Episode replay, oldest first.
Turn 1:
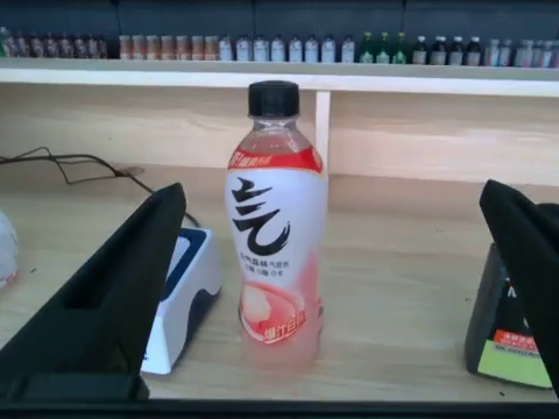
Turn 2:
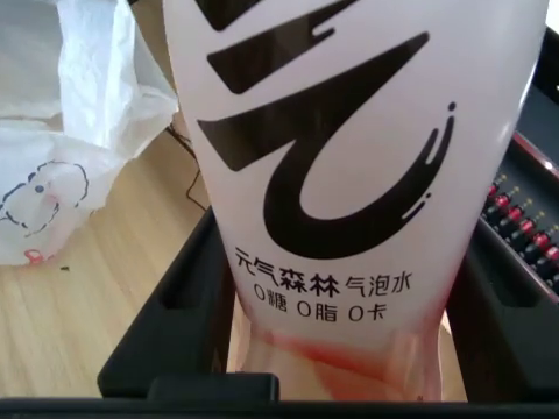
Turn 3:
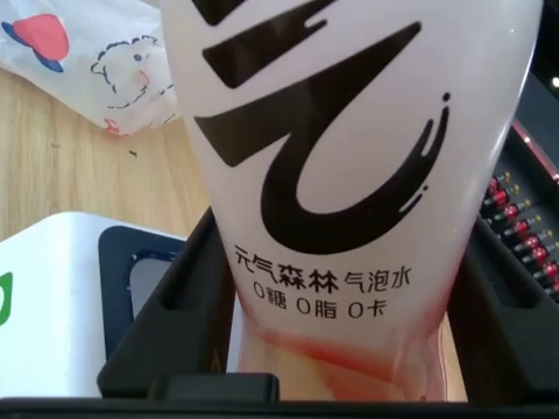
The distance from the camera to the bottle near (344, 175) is 6.1 cm.
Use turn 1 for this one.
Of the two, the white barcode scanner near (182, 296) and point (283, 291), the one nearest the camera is point (283, 291).
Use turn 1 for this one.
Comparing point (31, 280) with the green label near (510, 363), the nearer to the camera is the green label near (510, 363).
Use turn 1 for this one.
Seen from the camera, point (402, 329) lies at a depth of 33.2 cm.
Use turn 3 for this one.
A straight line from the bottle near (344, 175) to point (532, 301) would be 5.2 cm long.
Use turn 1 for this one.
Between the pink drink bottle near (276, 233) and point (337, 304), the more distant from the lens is point (337, 304).
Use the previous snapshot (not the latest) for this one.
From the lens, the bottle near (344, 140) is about 5.8 cm away.
